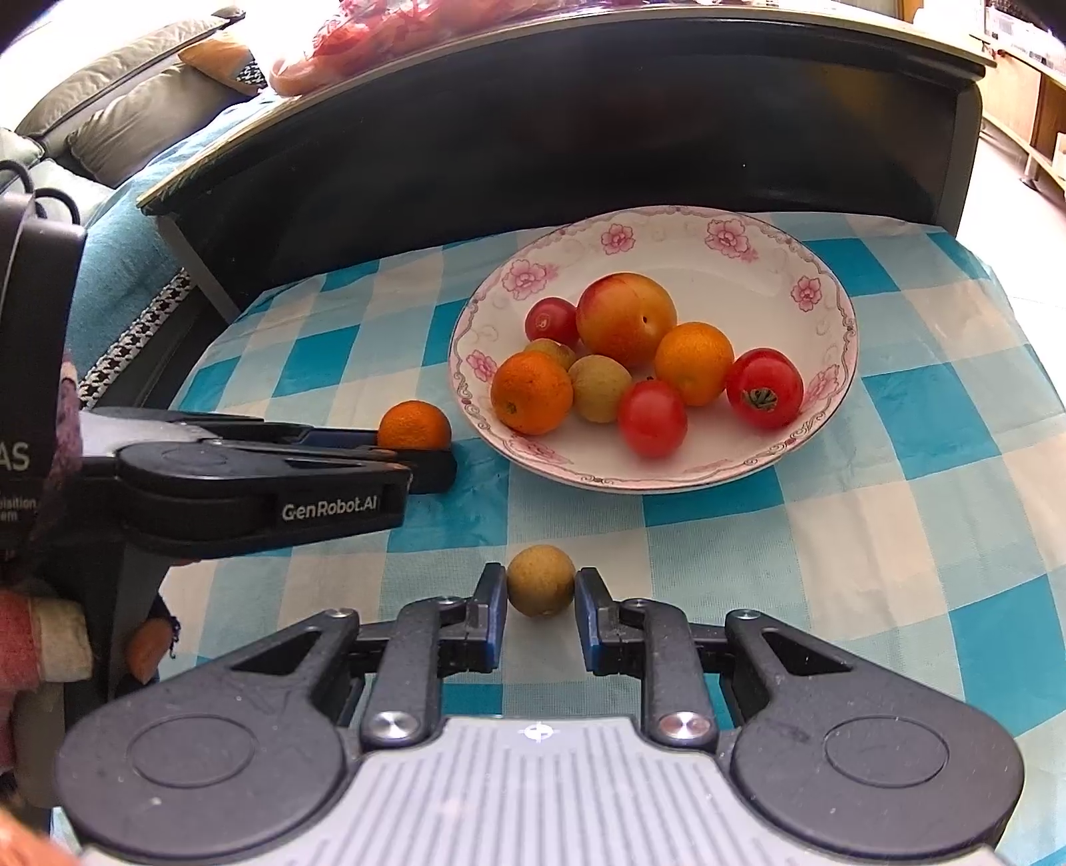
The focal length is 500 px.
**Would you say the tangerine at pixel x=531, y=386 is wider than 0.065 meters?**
no

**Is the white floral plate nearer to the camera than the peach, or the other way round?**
the peach

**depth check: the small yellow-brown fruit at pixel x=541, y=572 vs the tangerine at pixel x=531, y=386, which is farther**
the tangerine

